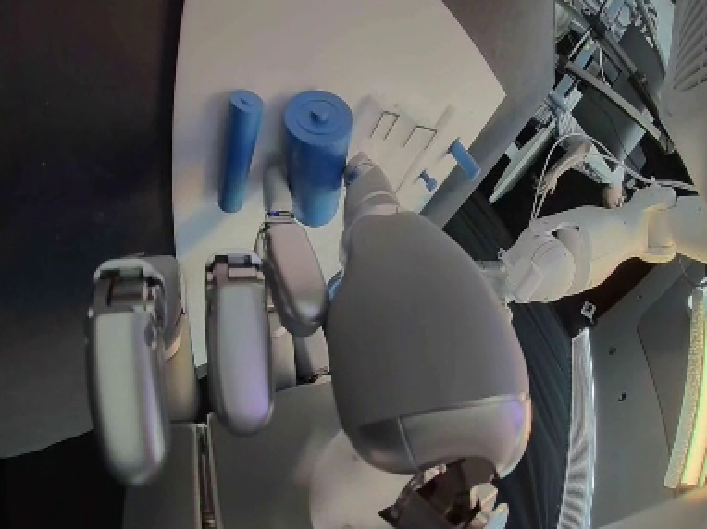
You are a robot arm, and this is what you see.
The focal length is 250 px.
(1) Is the breadth of the thick blue cylinder smaller than 6 centimetres? Format: JSON
Solution: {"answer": true}
(2) distance camera the slimmer blue peg
[cm] Format: JSON
Solution: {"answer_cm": 9.8}
(3) Not the pixel distance, the real one: how far is the thick blue cylinder from the slimmer blue peg, in cm? Format: JSON
Solution: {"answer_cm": 3.4}
